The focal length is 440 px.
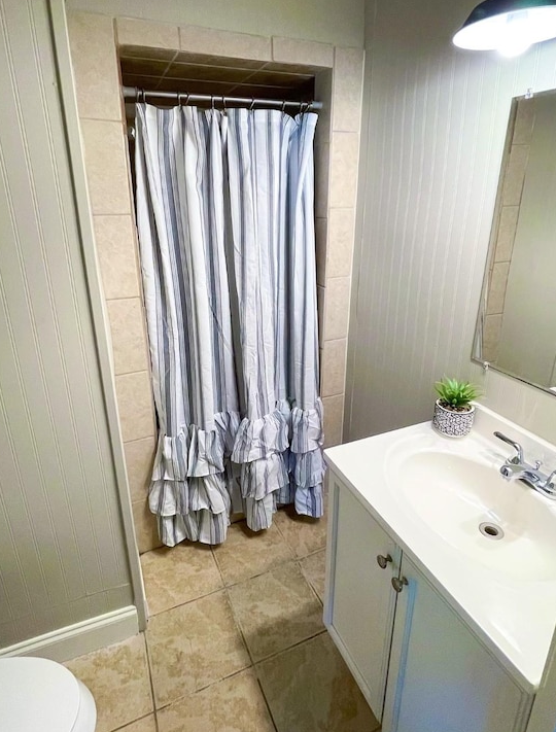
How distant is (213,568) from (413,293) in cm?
139

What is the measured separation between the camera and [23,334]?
1.16m

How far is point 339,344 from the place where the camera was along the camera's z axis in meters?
1.96

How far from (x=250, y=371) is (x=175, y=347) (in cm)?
31

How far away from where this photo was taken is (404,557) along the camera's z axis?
1.00m

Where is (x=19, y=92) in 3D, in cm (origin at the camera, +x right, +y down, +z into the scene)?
(-58, -61, 100)

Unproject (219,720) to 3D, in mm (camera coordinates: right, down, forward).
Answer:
(-177, 1080, 1370)

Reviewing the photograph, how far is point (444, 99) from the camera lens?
1.29m

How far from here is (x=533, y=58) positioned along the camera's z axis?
1.04m

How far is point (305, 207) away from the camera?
1700 millimetres

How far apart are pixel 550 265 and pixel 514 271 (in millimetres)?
97

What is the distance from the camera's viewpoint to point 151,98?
5.53 ft

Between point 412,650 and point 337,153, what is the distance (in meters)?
1.60

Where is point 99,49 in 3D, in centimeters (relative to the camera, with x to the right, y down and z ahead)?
(-53, -93, 131)

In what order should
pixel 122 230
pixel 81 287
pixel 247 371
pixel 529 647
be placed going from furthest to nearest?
pixel 247 371 > pixel 122 230 > pixel 81 287 > pixel 529 647

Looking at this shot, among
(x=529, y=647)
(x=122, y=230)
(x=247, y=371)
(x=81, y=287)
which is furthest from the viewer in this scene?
(x=247, y=371)

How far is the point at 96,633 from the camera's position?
5.12 feet

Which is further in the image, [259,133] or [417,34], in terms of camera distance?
[259,133]

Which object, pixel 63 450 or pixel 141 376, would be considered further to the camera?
pixel 141 376

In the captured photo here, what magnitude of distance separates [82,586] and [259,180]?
5.02 ft

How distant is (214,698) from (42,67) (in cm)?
181

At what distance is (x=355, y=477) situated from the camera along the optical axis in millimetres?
1142

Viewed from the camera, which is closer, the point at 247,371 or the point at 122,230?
the point at 122,230
